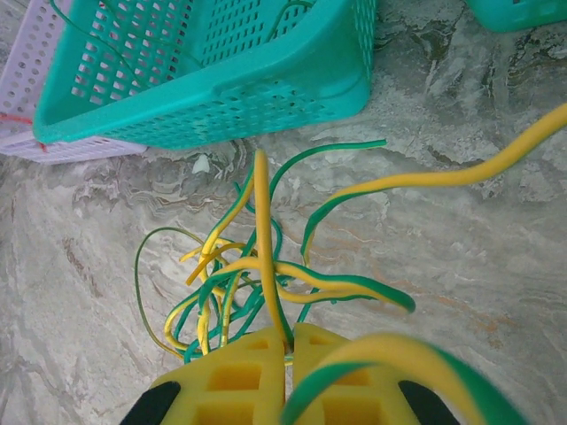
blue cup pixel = no blue cup in view
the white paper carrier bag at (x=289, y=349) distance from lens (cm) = not visible
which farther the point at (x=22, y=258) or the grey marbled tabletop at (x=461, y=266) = point at (x=22, y=258)
